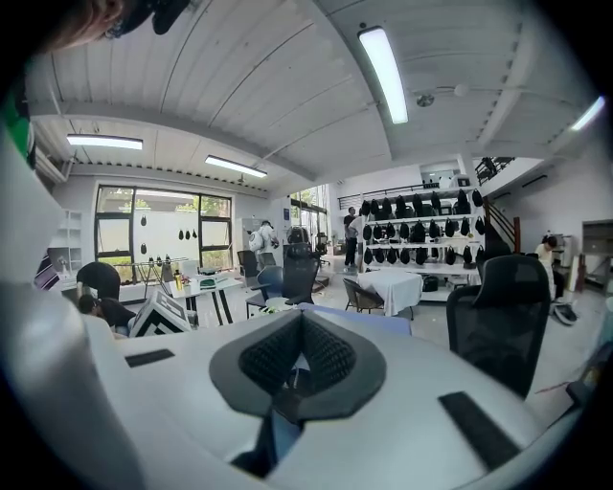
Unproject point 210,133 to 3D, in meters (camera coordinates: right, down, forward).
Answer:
(-1.403, -1.606, 1.633)

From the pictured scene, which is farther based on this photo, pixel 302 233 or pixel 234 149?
pixel 302 233

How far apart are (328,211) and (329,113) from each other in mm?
3841

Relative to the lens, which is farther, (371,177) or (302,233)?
(371,177)

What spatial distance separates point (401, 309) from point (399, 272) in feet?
1.908

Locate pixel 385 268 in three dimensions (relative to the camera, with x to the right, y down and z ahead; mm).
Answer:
(1340, 455, 2187)

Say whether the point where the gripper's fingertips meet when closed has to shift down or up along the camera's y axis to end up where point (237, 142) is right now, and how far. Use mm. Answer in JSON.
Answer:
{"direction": "up", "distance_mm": 1676}

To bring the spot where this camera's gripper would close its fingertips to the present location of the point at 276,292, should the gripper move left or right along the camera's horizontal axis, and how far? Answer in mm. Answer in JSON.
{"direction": "left", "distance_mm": 367}

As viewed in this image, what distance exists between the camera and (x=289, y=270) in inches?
66.28

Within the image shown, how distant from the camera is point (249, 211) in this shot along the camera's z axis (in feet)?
14.286

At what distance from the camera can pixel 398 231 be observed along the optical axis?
2.211 meters

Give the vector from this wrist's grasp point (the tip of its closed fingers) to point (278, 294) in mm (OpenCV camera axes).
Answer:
(-338, 653, 1726)

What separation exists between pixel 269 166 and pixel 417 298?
12.069ft

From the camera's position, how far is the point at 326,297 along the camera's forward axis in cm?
278.3

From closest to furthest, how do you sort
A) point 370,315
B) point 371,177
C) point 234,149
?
1. point 370,315
2. point 234,149
3. point 371,177

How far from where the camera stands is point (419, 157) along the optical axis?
2213 millimetres

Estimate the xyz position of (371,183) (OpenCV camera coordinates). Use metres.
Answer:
(2.937, -2.544, 5.793)

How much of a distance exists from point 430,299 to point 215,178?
5.424 metres

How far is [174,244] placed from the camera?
296.2 cm

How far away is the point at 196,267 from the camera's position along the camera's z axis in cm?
291.4

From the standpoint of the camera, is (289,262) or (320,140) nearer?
(289,262)

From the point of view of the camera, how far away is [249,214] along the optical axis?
14.278 feet

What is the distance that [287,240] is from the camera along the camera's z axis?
16.928 feet

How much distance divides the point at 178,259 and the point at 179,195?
5.621 feet

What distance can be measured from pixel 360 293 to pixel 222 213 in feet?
13.752

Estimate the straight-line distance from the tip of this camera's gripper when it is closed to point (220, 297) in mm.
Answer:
1731

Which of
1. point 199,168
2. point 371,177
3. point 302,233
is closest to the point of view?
point 199,168
